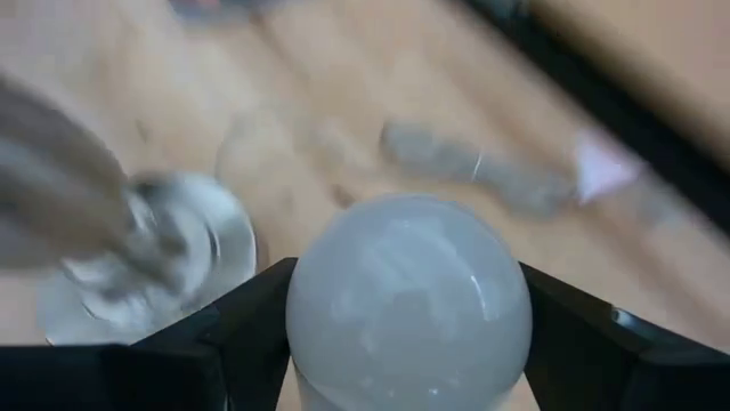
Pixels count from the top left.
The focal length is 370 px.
lens-to-bulb at 410,299 distance: 2.8 inches
closer: point 577,217 or point 193,220: point 193,220
deeper object, point 424,348 vs point 319,18: point 319,18
true distance point 592,313 to the bulb at 410,299: 1.4 inches
point 372,292 depth from viewpoint: 2.8 inches
